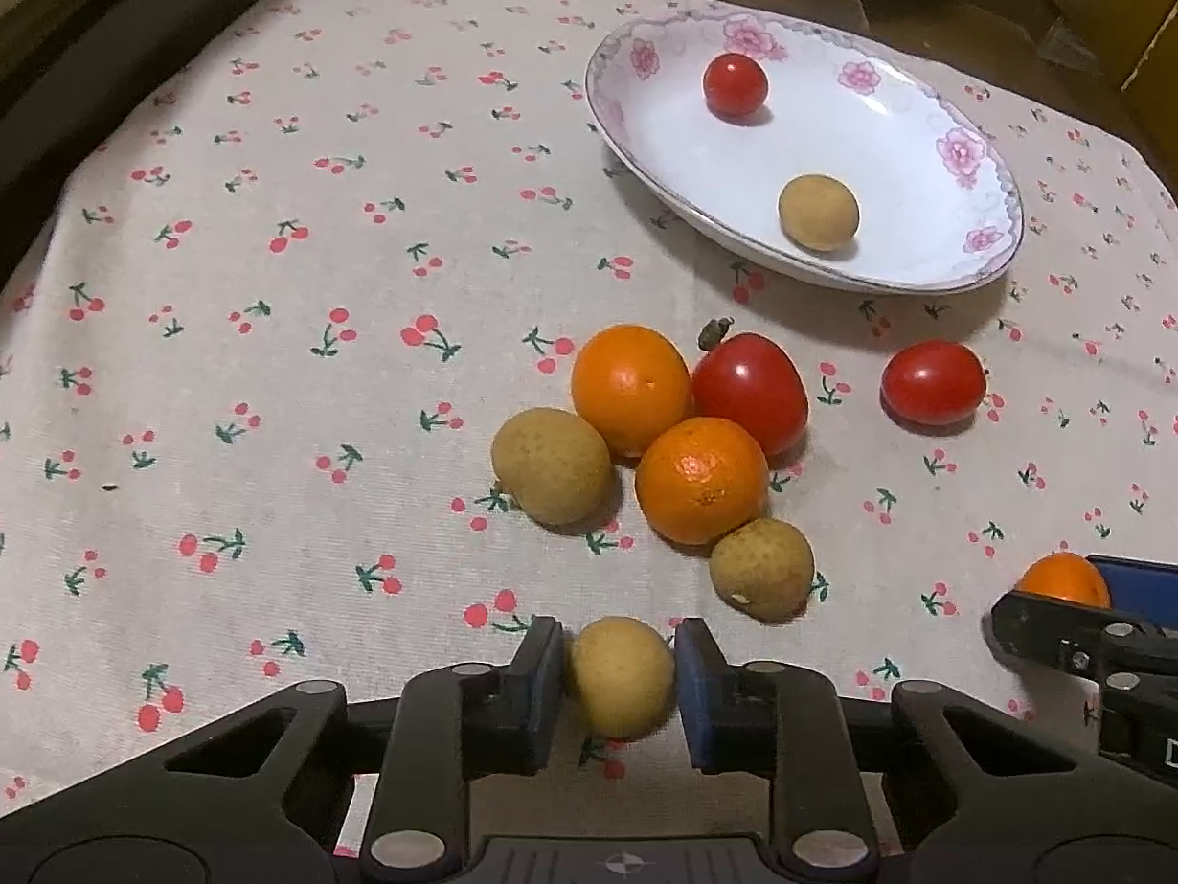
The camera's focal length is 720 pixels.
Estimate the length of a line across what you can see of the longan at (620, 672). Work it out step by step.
True size ≈ 2.9 cm
Edge pixels: (619, 615), (623, 742)
Size in pixels = √((623 - 619)² + (742 - 615)²) = 127 px
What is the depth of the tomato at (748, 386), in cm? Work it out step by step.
True size ≈ 3.5 cm
Edge pixels: (703, 358), (808, 423)
Size in pixels = √((808 - 703)² + (423 - 358)²) = 123 px
Distance = focal length · true size / size in pixels = 720 · 3.5 / 123 = 20.5 cm
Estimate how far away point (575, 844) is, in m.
0.063
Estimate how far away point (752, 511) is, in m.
0.179
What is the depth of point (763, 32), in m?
0.297
